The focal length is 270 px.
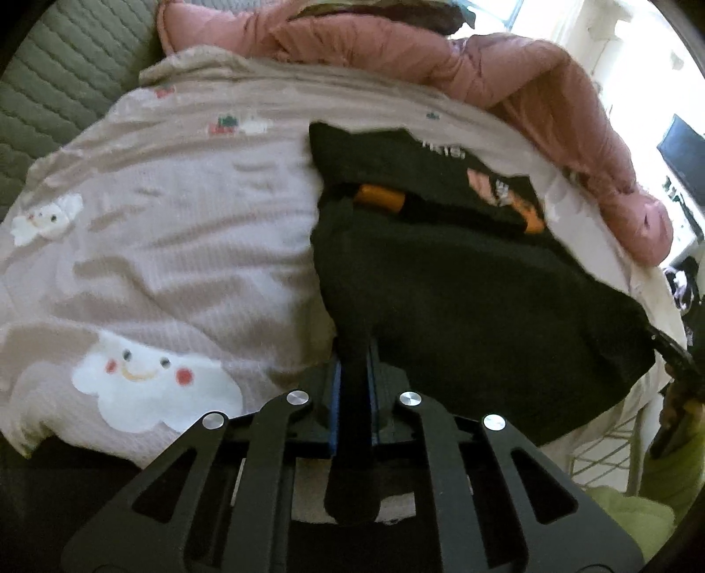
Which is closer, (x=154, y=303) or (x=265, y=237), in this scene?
(x=154, y=303)

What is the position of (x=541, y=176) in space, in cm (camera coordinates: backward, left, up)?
(-52.3, -47.5, 26.3)

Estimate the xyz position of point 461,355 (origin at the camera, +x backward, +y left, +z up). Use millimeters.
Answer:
(-163, -72, -49)

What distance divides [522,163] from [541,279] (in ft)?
1.499

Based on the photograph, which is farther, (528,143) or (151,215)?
(528,143)

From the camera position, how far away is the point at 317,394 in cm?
8.3

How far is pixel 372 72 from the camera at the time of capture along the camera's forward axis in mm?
505

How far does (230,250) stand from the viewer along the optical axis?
0.604 feet

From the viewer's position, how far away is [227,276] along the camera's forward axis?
16.1cm

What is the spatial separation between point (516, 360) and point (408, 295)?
10.5cm

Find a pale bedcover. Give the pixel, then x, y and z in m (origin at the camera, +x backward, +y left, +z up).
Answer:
(176, 247), at (-0.173, 0.132, 0.026)

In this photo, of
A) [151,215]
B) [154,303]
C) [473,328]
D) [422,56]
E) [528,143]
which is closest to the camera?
[154,303]

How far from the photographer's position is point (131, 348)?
12.1cm

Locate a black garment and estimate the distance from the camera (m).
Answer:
(463, 300), 0.188 m

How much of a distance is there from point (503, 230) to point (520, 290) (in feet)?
0.369

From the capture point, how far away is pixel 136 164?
9.21 inches

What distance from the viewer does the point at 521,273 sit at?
0.234 m

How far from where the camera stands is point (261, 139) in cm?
30.8

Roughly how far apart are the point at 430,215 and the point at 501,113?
66.5 cm
